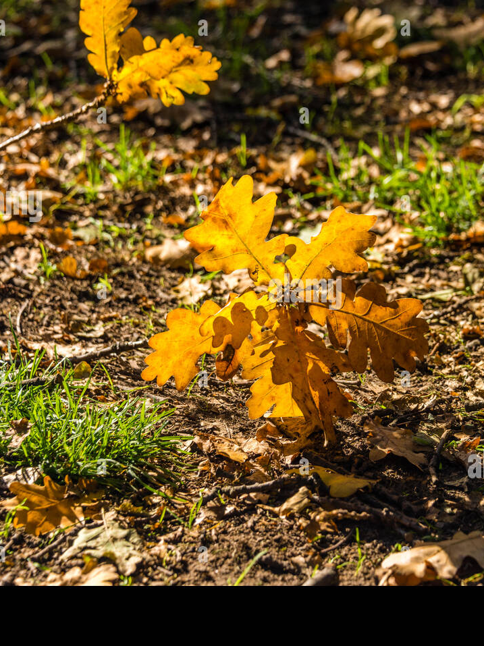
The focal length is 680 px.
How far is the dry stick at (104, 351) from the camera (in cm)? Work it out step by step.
Edge pixels: (61, 362), (148, 341)
Real size ≈ 34.6 cm
Size in the image = √((148 − 61)² + (362 − 341)²) = 89 px
Depth = focal length × real size ÷ size in the image = 680 × 34.6 ÷ 89 = 264.4 cm
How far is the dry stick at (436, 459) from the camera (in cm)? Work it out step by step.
Edge pixels: (446, 428), (431, 483)
Real size ≈ 18.4 cm
Size in the image = √((446 − 431)² + (483 − 428)²) = 57 px
Depth = focal length × real size ÷ size in the image = 680 × 18.4 ÷ 57 = 219.5 cm
